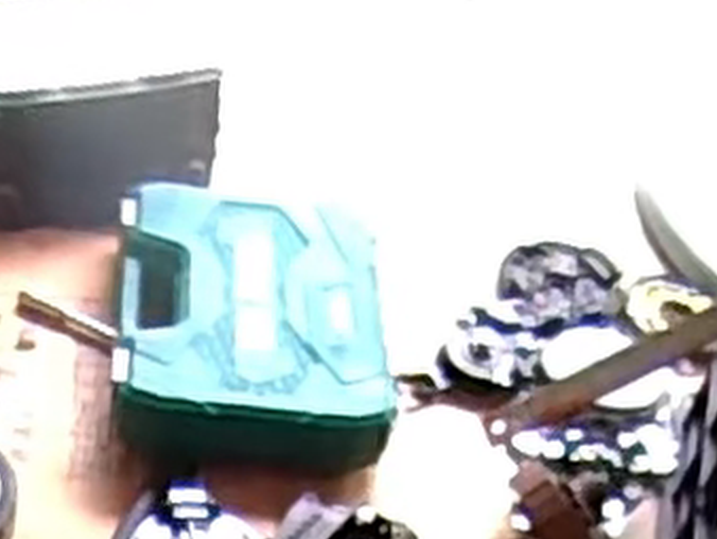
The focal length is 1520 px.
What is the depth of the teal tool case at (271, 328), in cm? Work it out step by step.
Edge pixels: (254, 196), (254, 465)
Real size ≈ 19.6 cm
Apparent size = 465 - 196 = 269 px
Depth = focal length * real size / apparent size = 1520 * 19.6 / 269 = 110.8 cm
